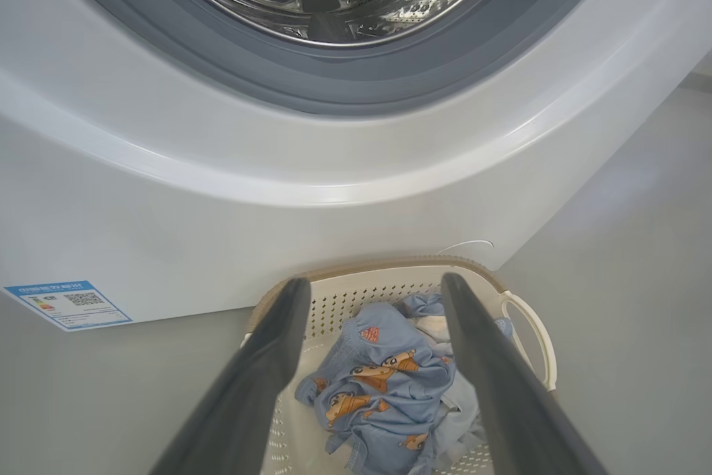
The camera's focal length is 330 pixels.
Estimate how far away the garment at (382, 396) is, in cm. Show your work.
True size ≈ 13.2 cm
Edge pixels: (329, 353), (429, 434)
Size in the image = √((429 − 329)² + (434 − 353)²) = 129 px
Depth = focal length × true size ÷ size in the image = 330 × 13.2 ÷ 129 = 33.8 cm
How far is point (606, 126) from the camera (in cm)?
30.1
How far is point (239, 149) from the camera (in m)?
0.237
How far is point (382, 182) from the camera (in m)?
0.299
